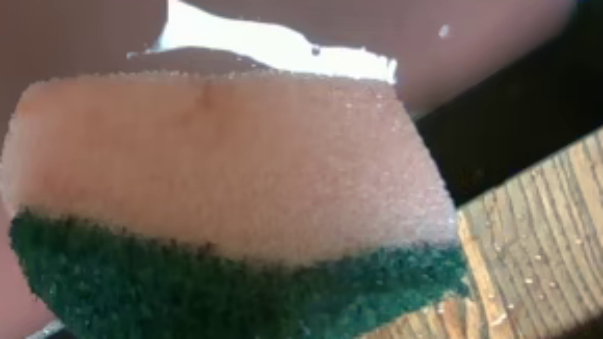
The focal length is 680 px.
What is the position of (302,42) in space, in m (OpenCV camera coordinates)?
(0.000, -0.036, 0.194)

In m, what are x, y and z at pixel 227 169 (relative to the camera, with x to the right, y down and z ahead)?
(-0.008, 0.000, 0.076)

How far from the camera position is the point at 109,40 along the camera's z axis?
7.00 inches

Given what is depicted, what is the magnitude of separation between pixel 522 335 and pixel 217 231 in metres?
0.226

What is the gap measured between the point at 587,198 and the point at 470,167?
3.17 inches

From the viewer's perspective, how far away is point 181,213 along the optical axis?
73 millimetres

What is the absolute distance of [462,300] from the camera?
0.257 meters

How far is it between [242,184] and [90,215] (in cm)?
1.7

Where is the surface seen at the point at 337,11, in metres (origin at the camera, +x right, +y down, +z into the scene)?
(0.009, -0.044, 0.193)

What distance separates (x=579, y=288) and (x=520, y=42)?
105 millimetres

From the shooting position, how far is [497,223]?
0.247 m

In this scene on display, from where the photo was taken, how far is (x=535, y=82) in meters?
0.208

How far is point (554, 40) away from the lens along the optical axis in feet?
0.701

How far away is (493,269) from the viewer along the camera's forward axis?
0.837 ft

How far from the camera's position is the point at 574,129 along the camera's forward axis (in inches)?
7.41

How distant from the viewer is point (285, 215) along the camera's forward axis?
0.249 ft
